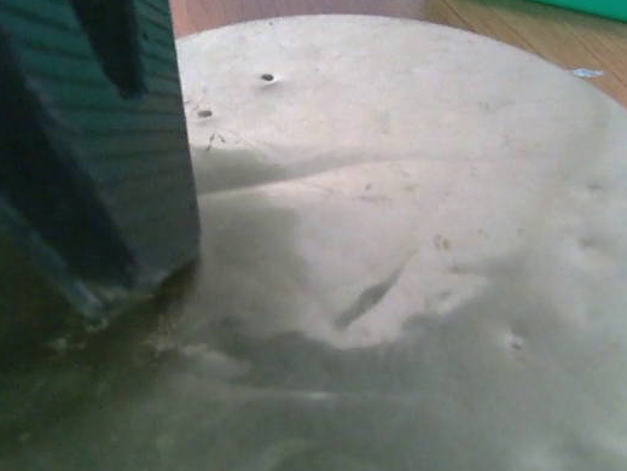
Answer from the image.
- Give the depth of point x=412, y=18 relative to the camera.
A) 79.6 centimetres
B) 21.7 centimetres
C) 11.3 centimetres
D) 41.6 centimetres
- B
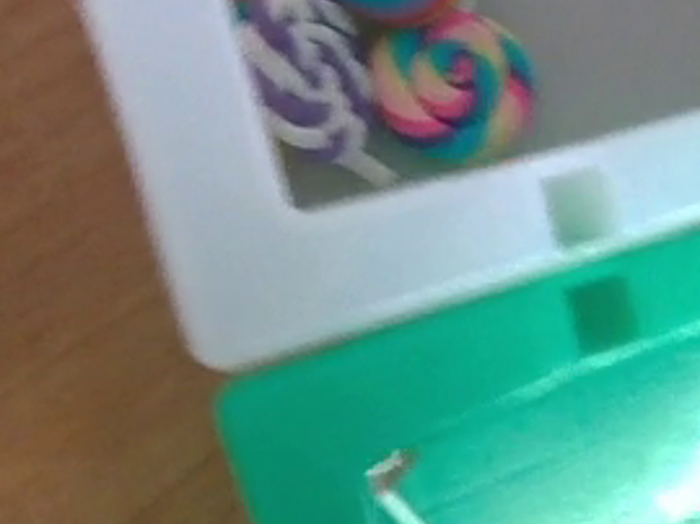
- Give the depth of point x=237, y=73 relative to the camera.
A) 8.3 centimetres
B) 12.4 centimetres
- A
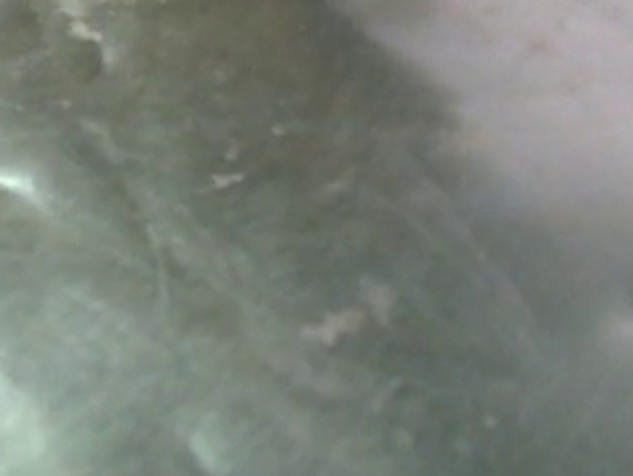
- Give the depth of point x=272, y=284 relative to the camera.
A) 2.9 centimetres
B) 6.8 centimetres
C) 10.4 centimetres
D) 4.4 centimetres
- D
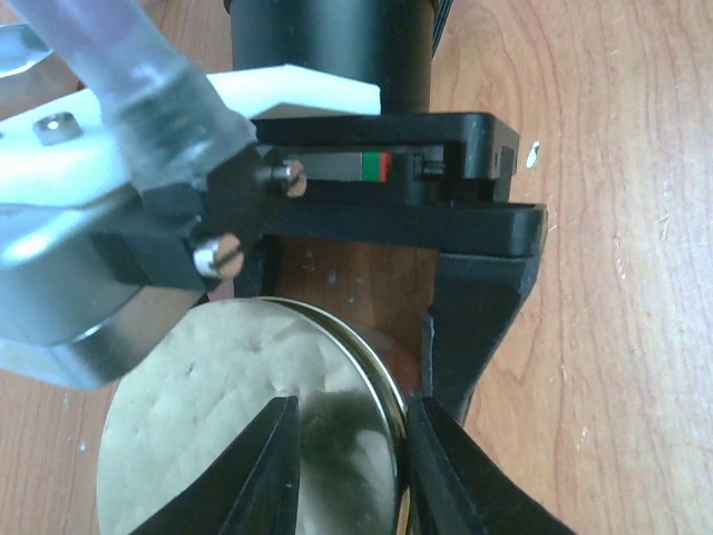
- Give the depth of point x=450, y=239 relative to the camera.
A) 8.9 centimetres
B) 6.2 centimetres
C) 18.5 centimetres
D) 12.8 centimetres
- A
